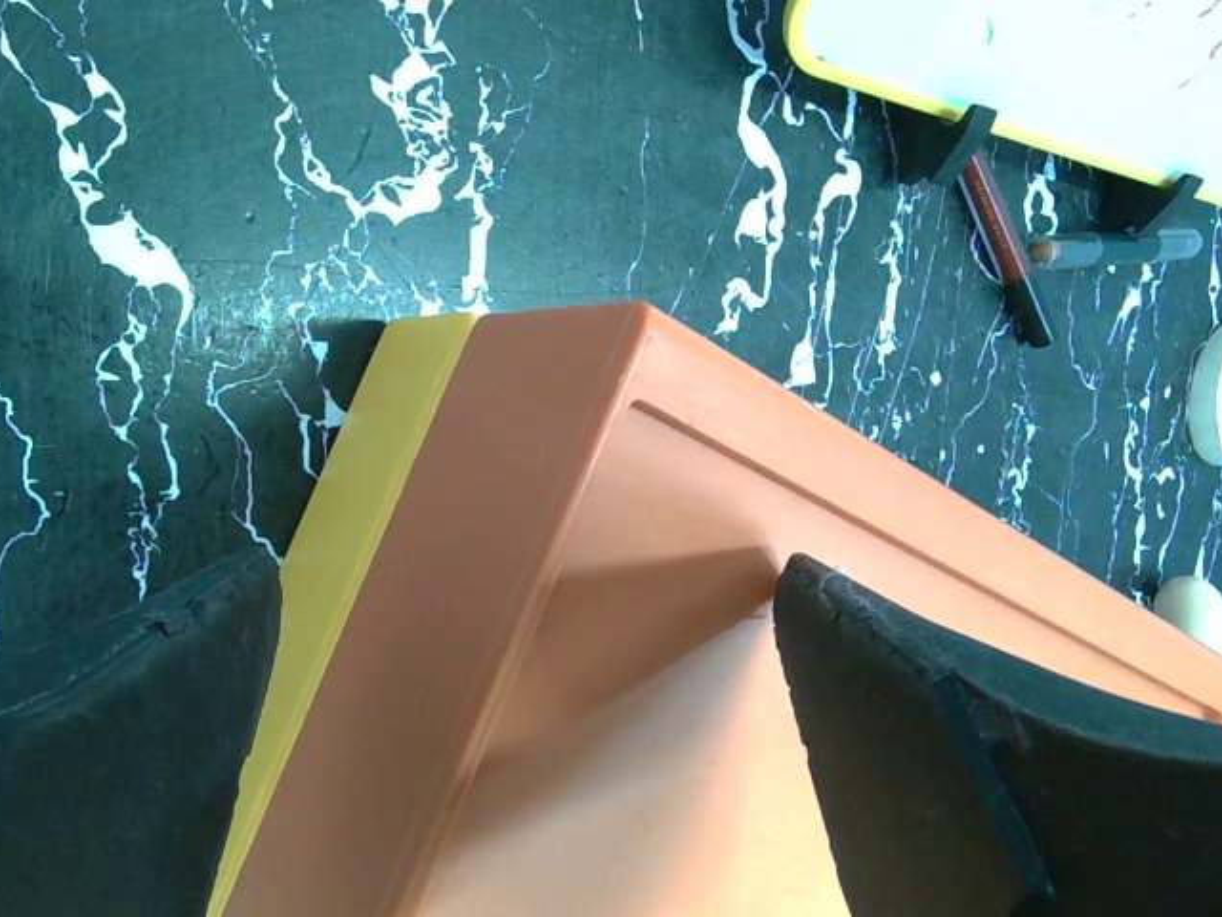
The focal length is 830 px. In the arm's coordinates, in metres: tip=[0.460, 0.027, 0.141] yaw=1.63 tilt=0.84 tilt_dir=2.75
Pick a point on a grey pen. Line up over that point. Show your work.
Grey pen: at (1121, 249)
Where the gripper would land: (524, 564)
Gap right in the image ≈ 0.368 m
Gap up in the image ≈ 0.087 m
Image right, in the arm's axes = (cos(yaw), sin(yaw)) = (cos(1.63), sin(1.63)) = (-0.059, 0.998)
Image up, in the arm's axes = (-sin(yaw), cos(yaw)) = (-0.998, -0.059)
Move = gap right × image right + gap up × image up = 0.368 × (-0.059, 0.998) + 0.087 × (-0.998, -0.059) = (-0.109, 0.362) m
New position = tip + move = (0.460, 0.027) + (-0.109, 0.362) = (0.351, 0.389) m
Distance to move = √((-0.109)² + 0.362²) = 0.378 m
Lined up before moving (within 0.02 m)? 0.378 ≥ 0.02, so no
